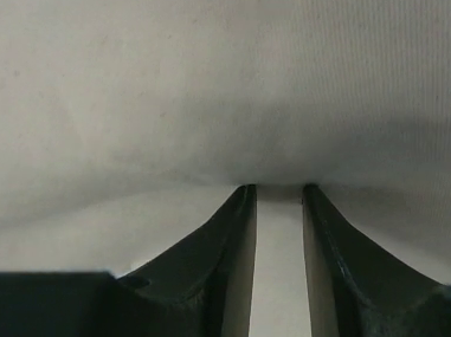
How far does the cloth seen at x=137, y=33 lie from the point of view of this shot?
Around 15.3 cm.
left or right of the gripper, the cloth seen at x=137, y=33?
Left.
